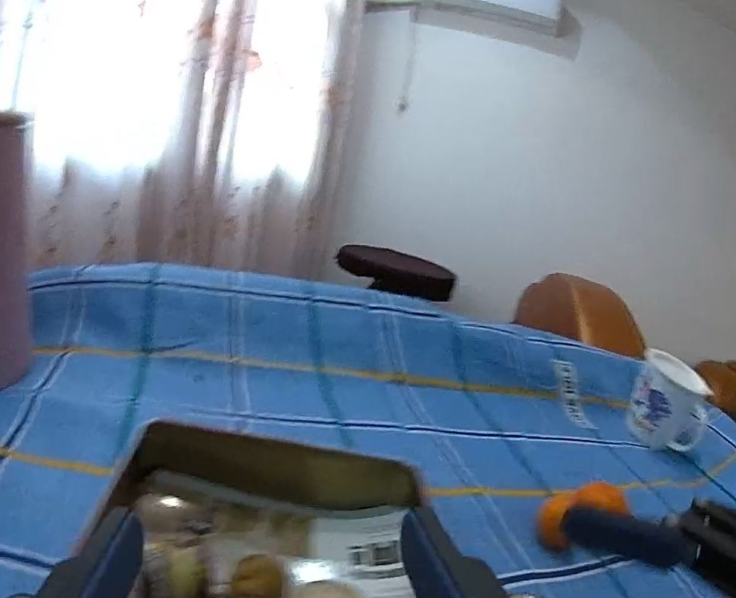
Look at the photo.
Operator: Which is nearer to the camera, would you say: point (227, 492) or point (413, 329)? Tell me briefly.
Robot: Comparing point (227, 492) and point (413, 329), the smaller distance from the camera belongs to point (227, 492).
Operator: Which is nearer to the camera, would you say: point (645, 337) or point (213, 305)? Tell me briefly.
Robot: Comparing point (645, 337) and point (213, 305), the smaller distance from the camera belongs to point (213, 305).
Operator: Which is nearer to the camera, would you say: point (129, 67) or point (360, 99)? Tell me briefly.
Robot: Comparing point (129, 67) and point (360, 99), the smaller distance from the camera belongs to point (129, 67).
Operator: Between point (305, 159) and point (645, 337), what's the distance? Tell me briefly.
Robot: The estimated distance from point (645, 337) to point (305, 159) is 216.1 centimeters.
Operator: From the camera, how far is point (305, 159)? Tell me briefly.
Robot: Looking through the camera, point (305, 159) is about 220.2 centimeters away.
